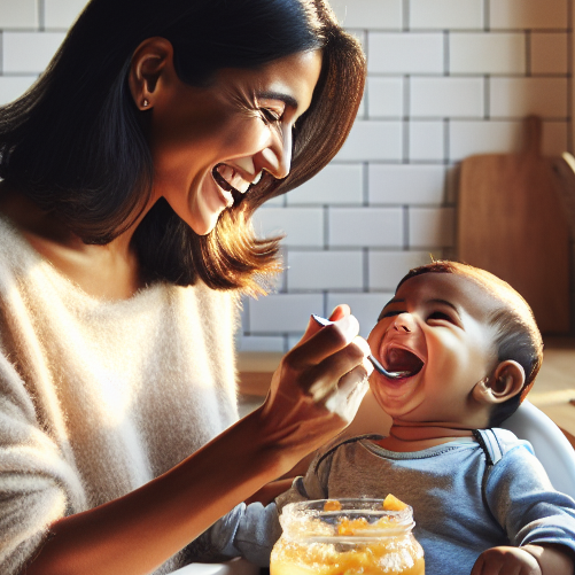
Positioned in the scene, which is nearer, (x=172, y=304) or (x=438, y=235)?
(x=172, y=304)

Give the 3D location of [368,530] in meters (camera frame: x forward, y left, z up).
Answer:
(0.83, -0.07, -0.19)

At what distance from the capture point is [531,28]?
2.81m

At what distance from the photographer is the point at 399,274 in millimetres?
2877

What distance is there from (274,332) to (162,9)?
1765mm

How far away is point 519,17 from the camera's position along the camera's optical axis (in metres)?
2.81

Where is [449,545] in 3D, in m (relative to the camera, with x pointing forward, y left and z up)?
(1.11, -0.18, -0.28)

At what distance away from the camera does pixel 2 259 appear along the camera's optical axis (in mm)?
1127

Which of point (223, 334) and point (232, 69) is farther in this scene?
point (223, 334)

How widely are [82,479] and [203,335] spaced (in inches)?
13.1

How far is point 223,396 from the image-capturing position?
1.49 m

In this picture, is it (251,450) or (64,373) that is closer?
(251,450)

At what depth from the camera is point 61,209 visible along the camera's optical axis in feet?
3.98

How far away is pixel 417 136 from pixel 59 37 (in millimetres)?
1027

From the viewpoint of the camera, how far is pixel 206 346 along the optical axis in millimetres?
1487

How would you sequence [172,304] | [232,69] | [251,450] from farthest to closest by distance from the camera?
[172,304], [232,69], [251,450]

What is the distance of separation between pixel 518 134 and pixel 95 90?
6.09ft

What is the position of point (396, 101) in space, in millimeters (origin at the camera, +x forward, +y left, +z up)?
(2826, -302, 515)

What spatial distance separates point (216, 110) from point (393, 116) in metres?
1.69

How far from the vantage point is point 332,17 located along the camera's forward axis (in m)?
1.28

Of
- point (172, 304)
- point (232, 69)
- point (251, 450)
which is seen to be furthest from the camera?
point (172, 304)

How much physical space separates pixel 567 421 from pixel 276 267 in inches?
19.3

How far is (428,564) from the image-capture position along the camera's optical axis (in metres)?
1.10
